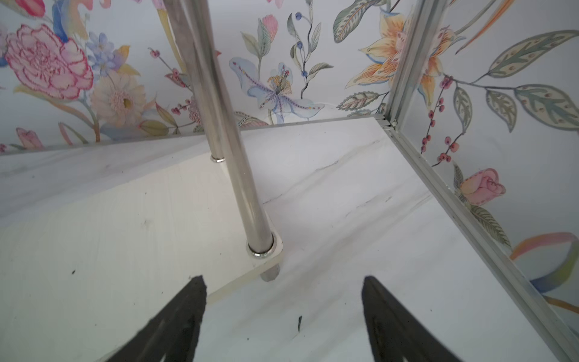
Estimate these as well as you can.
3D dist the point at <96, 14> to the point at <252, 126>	35.0 cm.
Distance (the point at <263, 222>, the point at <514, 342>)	26.5 cm.
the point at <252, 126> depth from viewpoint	52.8 cm.
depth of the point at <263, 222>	18.3 cm.
